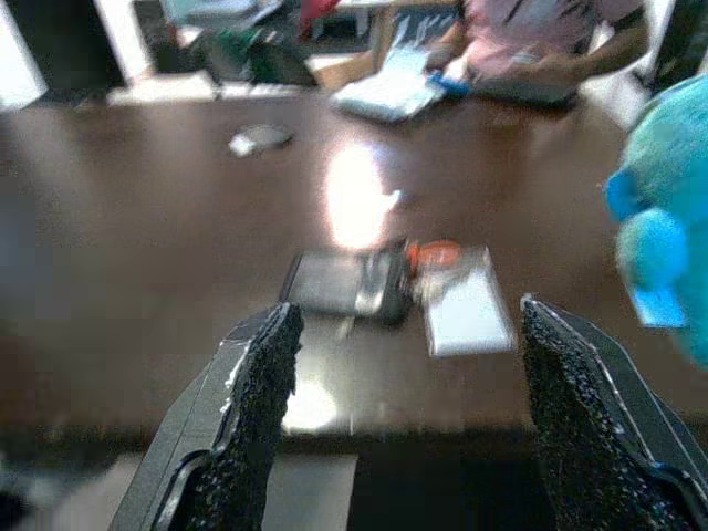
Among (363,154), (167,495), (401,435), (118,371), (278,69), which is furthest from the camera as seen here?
(278,69)

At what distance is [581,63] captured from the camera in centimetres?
91.1

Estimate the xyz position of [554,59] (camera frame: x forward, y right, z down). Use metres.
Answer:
(0.923, 0.406, -0.423)

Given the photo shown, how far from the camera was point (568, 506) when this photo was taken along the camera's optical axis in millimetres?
80

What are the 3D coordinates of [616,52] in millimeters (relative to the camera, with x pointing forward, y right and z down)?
(900, 521, -427)

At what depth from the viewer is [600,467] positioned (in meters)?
0.07

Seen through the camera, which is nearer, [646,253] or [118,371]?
[646,253]

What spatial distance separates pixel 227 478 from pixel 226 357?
2.4cm

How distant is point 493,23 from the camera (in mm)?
988

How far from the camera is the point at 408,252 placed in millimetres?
415

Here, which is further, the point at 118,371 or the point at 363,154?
the point at 363,154

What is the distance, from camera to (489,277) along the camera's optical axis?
0.38m

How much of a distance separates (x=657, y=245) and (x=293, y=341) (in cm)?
12.5

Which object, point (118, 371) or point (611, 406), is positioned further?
point (118, 371)

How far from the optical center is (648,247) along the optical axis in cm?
15.1

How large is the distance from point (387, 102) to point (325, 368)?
520mm

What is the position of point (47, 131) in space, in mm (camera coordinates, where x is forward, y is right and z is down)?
(902, -627, -269)

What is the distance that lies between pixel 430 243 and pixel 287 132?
42.8 centimetres

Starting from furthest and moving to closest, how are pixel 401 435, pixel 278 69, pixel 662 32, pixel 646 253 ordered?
pixel 278 69 > pixel 662 32 > pixel 401 435 > pixel 646 253

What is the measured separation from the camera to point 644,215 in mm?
156

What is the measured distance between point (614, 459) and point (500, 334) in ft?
0.87

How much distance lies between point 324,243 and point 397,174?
0.18 metres

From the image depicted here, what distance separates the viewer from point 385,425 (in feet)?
0.90
